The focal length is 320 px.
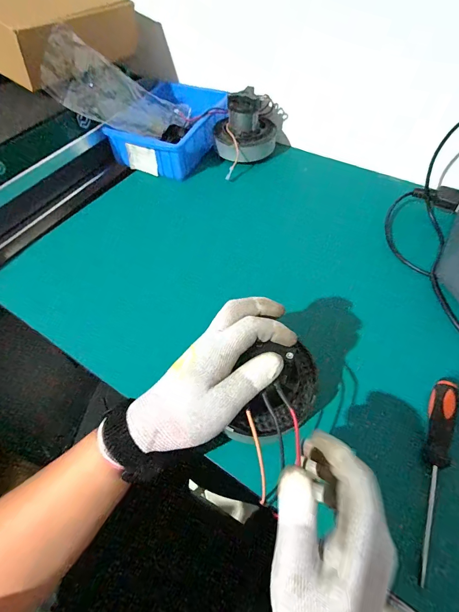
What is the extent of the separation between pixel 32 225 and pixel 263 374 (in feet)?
1.76

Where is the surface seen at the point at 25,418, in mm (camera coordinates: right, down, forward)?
(-582, 322, 904)

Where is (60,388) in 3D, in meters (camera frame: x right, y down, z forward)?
(-0.511, 0.250, 0.955)

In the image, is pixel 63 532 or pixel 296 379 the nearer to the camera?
pixel 63 532

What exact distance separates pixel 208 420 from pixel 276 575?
10.2 cm

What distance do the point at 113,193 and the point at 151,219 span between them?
0.281ft

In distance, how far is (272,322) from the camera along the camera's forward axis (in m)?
0.27

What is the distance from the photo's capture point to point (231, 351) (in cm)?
25.9

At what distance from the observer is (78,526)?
0.25 m

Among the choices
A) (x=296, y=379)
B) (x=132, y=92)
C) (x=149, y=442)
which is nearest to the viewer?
(x=149, y=442)

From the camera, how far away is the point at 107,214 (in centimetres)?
60.3

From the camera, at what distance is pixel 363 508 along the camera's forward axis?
20.4 cm

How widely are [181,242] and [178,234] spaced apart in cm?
1.9

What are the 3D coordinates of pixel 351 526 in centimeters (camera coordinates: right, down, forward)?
(7.7, 13.9, 19.9)

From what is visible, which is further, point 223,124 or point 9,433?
point 9,433

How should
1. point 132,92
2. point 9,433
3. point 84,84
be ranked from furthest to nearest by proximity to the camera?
point 9,433 → point 132,92 → point 84,84

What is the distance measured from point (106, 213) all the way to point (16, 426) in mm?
693

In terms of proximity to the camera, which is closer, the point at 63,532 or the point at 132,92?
the point at 63,532

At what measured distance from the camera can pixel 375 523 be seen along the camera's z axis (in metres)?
0.20

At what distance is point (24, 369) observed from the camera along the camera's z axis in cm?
92.1

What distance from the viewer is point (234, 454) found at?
1.089 feet

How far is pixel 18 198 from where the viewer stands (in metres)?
0.53

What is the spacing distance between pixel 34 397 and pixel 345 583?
0.98 meters
